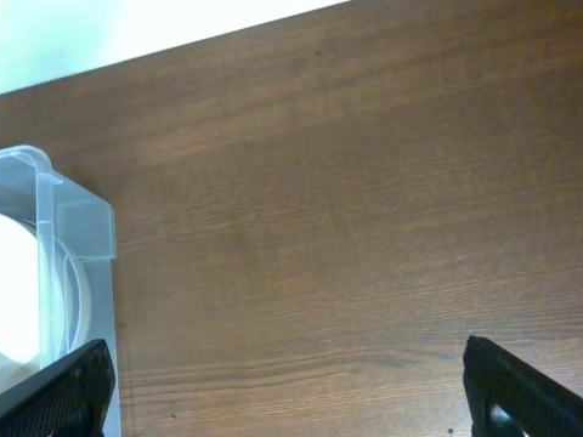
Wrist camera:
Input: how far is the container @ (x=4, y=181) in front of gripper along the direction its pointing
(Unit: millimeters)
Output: about 299 mm
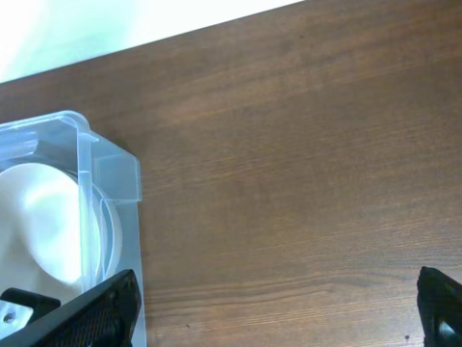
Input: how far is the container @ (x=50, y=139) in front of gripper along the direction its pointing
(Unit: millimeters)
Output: about 297 mm
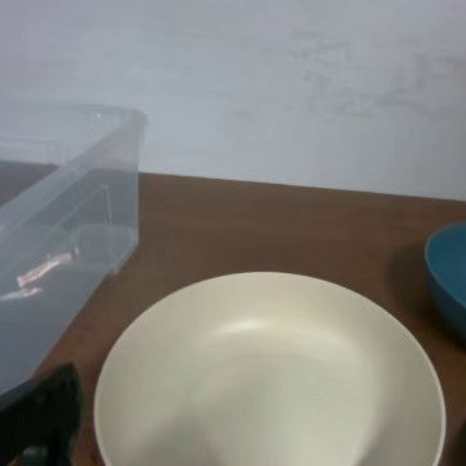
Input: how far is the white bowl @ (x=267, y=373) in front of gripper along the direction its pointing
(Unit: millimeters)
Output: about 167 mm
